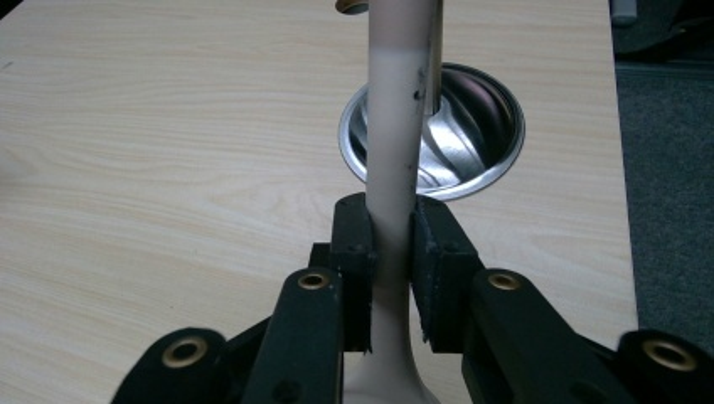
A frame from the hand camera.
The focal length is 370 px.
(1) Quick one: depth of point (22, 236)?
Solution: 316 mm
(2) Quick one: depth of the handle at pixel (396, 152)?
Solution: 84 mm
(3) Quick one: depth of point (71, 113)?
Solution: 394 mm
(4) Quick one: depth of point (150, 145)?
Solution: 345 mm
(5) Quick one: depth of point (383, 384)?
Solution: 109 mm
